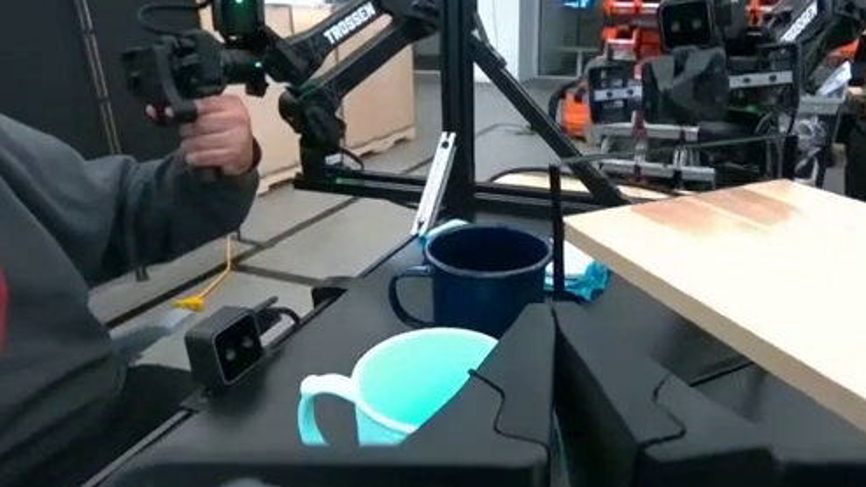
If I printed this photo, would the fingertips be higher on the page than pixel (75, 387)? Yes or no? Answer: Yes.
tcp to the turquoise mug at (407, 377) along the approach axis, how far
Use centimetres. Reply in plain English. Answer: The gripper's remaining advance to be level with the turquoise mug at (407, 377) is 17.0 centimetres.
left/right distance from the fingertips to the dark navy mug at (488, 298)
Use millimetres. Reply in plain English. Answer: Laterally, the dark navy mug at (488, 298) lies away from the gripper tips by 15 millimetres to the left.
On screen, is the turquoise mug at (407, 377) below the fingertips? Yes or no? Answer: Yes.
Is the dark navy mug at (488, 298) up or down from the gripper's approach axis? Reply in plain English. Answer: For pointing at the dark navy mug at (488, 298), the required vertical shift in the gripper's frame is down.
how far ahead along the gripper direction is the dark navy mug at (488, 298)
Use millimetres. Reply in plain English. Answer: The forward offset of the dark navy mug at (488, 298) from the gripper's fingertips along the gripper's axis is 263 millimetres.
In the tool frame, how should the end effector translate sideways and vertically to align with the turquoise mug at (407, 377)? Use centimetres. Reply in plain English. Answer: The alignment correction needed for the turquoise mug at (407, 377) in the gripper's own frame is 5.9 centimetres to the left and 13.2 centimetres down.
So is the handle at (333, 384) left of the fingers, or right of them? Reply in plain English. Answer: Compared with the jaws, the handle at (333, 384) is off to the left.
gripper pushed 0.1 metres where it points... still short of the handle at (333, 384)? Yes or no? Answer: Yes.
